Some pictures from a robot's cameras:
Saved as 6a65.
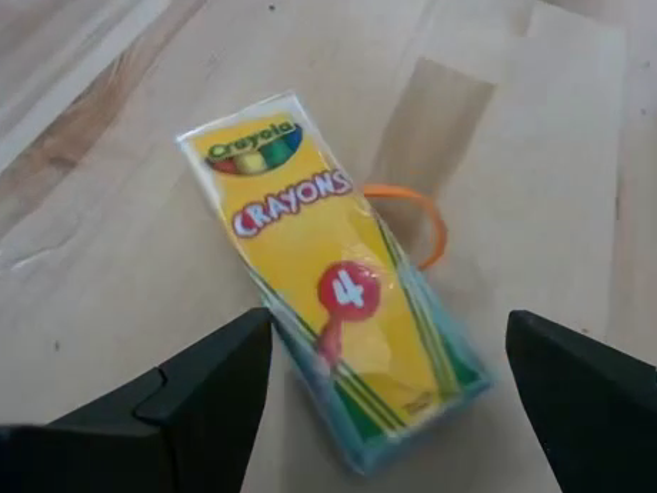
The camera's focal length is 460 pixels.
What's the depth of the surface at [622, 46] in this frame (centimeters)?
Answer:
approx. 21 cm
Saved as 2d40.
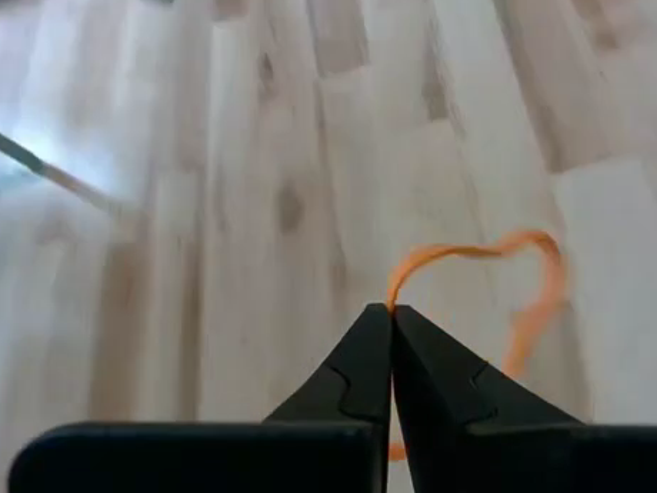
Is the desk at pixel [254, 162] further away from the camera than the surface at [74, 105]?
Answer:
no
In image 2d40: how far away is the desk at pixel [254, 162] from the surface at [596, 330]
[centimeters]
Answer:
approx. 24 cm
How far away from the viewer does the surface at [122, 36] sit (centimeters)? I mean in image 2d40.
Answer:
approx. 46 cm
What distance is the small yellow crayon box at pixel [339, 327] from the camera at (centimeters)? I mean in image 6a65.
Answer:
approx. 11 cm
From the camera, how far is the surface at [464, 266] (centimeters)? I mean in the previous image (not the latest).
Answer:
approx. 14 cm
